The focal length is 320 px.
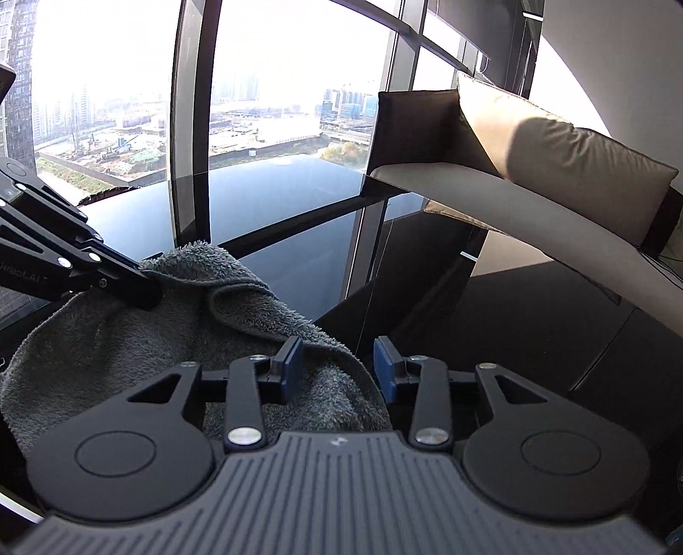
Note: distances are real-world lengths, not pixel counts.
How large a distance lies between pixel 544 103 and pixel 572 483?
1580 millimetres

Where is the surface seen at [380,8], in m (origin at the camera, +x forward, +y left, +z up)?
(1.387, -0.240, 1.554)

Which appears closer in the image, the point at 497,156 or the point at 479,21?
the point at 497,156

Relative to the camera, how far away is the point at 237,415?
0.209 ft

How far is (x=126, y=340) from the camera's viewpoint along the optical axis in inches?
5.65

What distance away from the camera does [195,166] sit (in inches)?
37.89

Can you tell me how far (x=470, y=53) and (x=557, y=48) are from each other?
85.42 inches

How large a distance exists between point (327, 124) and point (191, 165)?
963 mm

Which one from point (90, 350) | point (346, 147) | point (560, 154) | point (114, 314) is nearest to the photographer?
point (90, 350)

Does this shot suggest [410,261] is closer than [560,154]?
Yes

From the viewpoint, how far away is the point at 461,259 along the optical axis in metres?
0.315

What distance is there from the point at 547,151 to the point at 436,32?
5.660 ft

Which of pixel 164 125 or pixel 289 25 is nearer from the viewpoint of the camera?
pixel 164 125

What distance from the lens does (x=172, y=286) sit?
164 mm

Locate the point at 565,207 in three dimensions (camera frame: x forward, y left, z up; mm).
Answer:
(864, -768, 216)

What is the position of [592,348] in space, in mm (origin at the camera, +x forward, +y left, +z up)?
(214, -230, -70)

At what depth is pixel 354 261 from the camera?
283mm

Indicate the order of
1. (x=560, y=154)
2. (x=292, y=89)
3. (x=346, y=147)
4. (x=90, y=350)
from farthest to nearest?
(x=346, y=147) > (x=292, y=89) > (x=560, y=154) > (x=90, y=350)

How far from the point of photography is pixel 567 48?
2.784ft

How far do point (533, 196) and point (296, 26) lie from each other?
124.9 centimetres

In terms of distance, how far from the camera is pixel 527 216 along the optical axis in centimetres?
68.1

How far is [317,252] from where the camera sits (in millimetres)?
288

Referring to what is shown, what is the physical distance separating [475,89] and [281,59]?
33.64 inches
